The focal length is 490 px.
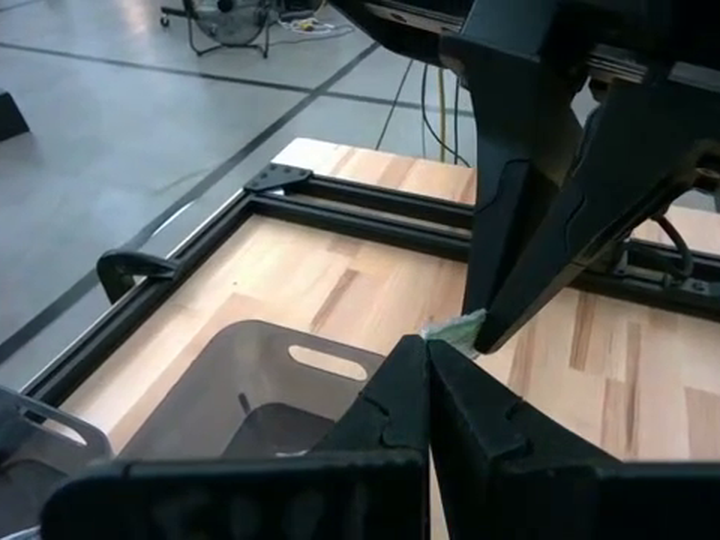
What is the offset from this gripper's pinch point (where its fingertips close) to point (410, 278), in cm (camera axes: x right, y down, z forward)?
(3.3, -1.2, 36.3)

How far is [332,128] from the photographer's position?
271.9 cm

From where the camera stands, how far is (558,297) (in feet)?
1.45

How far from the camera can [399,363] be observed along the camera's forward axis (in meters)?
0.09

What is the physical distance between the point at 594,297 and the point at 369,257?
21.9cm

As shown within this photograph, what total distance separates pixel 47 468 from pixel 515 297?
360 millimetres

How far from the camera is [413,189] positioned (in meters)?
0.57

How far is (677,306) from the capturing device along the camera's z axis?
1.369 ft

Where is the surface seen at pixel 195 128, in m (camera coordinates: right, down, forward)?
(-0.929, -0.805, 2.811)

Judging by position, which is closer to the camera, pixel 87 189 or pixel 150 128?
pixel 87 189

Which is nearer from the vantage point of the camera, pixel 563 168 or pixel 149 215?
pixel 563 168

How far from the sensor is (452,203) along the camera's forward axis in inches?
20.94

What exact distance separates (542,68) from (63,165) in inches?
115.65

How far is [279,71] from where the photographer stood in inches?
133.97

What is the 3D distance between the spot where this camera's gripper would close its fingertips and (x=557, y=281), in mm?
41

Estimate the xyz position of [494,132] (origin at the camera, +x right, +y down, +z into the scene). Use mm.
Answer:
(35, -35, 124)

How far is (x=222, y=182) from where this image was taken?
7.796ft

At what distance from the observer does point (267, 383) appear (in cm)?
36.2

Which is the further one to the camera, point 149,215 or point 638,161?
point 149,215

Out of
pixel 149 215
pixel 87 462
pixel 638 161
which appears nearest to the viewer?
pixel 638 161

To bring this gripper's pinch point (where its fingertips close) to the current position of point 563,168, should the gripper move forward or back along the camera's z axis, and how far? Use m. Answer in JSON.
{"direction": "forward", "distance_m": 0.031}

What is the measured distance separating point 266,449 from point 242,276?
193 mm

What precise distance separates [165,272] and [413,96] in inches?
108.84

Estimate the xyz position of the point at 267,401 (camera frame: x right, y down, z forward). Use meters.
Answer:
(-0.069, 0.099, 0.370)

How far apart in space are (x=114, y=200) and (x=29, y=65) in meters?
2.20

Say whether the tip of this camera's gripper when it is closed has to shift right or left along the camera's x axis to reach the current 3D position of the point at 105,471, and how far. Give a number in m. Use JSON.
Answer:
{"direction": "left", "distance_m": 0.035}

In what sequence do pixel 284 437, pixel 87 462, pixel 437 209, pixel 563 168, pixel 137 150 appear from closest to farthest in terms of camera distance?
1. pixel 563 168
2. pixel 87 462
3. pixel 284 437
4. pixel 437 209
5. pixel 137 150
